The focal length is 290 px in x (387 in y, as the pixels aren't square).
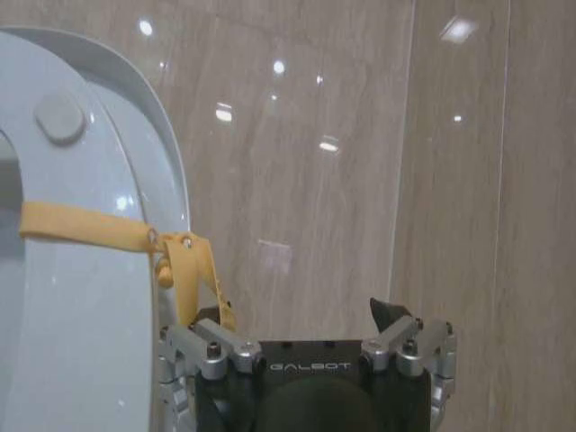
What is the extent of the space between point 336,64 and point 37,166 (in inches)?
20.97

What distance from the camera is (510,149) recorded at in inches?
14.84

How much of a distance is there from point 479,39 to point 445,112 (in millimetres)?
98

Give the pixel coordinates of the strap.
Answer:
(184,268)

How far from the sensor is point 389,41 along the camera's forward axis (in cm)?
62.9

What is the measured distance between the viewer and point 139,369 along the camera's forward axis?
18.0cm

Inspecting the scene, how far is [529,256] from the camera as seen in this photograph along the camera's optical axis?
0.33 meters

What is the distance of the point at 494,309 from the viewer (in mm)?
373

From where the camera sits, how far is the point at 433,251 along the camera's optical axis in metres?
0.52

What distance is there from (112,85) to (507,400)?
1.760 ft

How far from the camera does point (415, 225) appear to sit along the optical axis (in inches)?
21.94

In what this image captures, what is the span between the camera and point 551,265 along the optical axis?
12.03 inches

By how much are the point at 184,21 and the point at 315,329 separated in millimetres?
517

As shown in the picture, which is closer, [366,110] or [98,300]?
[98,300]

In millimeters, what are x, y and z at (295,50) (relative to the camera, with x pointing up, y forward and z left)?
(263, 604, -10)

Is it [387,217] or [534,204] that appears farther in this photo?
[387,217]

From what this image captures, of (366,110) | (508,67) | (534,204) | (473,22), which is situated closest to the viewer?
(534,204)

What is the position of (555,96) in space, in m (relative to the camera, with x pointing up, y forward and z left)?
(0.103, 0.324, -0.294)
